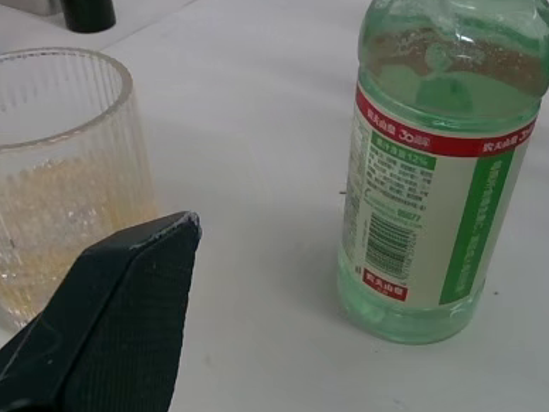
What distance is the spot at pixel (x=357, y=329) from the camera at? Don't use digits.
Twenty-three centimetres.
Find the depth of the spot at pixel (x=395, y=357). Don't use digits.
Twenty-two centimetres.
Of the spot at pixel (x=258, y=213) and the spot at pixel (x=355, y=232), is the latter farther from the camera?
No.
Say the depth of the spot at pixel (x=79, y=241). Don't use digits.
Twenty centimetres.
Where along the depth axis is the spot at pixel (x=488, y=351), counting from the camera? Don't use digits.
Twenty-two centimetres.
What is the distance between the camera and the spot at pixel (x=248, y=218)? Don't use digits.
Twenty-eight centimetres.
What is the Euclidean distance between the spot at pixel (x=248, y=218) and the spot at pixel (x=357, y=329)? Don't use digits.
Eight centimetres.
